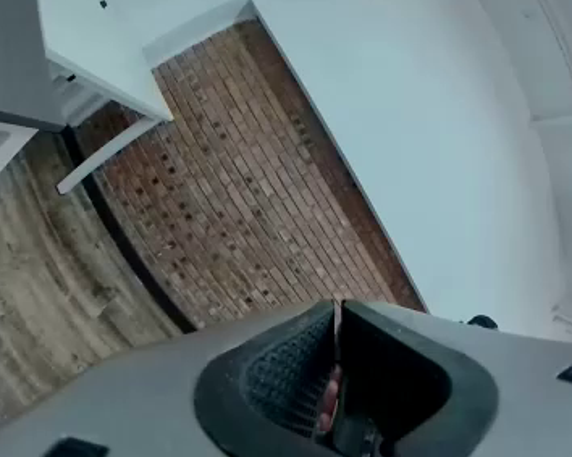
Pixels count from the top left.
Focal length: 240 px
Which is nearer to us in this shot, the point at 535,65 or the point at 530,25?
Between the point at 535,65 and the point at 530,25, the lens is nearest to the point at 530,25.
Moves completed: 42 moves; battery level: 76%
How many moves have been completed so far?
So far, 42 moves have been completed.
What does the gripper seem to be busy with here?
It seems to be moving through a room, with no clear object being handled.
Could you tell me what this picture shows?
A tilted view from above a dark gripper shows a reddish-brown brick-patterned surface, a wood-look surface beside it, and large pale white panels.
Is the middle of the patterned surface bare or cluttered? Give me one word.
Bare
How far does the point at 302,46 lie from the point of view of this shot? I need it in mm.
Looking through the camera, the point at 302,46 is about 1008 mm away.
